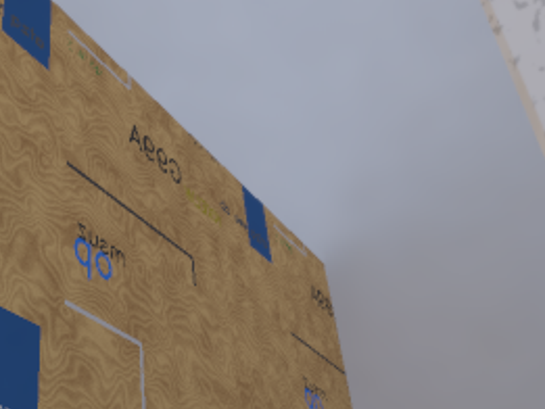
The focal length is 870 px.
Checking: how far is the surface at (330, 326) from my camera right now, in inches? Approximately 37.4 inches
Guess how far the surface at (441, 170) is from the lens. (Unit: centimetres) Approximately 99.4 centimetres
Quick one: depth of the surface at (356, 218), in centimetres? Approximately 101.9 centimetres
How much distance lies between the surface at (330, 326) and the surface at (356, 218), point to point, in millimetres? Approximately 138 millimetres
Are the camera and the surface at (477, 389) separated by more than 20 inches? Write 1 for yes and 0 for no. 1
